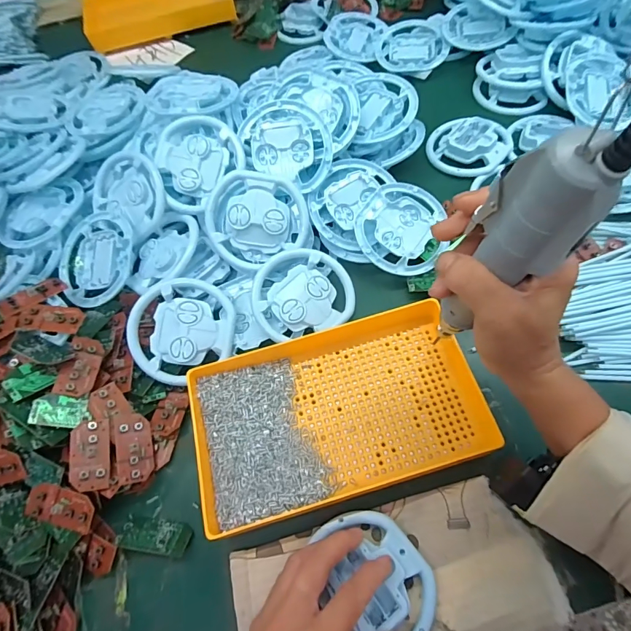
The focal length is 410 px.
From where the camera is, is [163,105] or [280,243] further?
[163,105]

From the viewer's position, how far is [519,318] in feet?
0.735

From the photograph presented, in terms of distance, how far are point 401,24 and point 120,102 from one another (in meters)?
0.432

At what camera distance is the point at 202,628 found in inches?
12.19

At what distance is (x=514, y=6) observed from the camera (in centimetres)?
56.9

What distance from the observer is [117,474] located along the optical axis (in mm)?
354

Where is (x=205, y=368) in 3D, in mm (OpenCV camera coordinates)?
(-103, 51, 390)

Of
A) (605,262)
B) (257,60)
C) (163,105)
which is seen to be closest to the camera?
(605,262)

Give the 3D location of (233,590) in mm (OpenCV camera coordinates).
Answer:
(-64, 217, 314)

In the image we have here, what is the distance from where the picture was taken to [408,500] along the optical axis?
0.328m

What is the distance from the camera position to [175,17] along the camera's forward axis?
2.491 ft

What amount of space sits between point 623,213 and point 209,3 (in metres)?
0.744

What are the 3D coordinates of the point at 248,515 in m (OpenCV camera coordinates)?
(-0.055, 0.164, 0.329)

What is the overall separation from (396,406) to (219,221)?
270mm

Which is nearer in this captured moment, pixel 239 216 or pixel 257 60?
pixel 239 216

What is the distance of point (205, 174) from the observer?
0.462 metres

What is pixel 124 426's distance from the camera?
1.223ft

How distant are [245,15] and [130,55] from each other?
20.9 cm

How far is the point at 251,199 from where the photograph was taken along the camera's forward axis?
431 millimetres

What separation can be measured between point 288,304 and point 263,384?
0.276ft

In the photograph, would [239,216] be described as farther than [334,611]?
Yes

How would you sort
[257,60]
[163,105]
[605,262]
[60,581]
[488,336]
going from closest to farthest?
[488,336] < [60,581] < [605,262] < [163,105] < [257,60]

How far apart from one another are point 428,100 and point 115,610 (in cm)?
70.1
